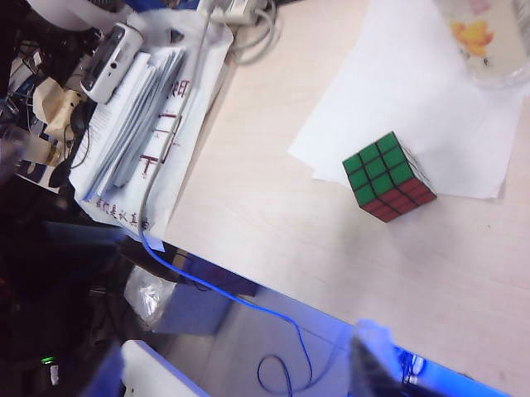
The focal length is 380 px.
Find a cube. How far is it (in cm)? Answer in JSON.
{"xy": [389, 184], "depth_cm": 34.3}
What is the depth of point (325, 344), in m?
1.21
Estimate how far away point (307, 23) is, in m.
0.60
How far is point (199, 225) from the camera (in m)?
0.60
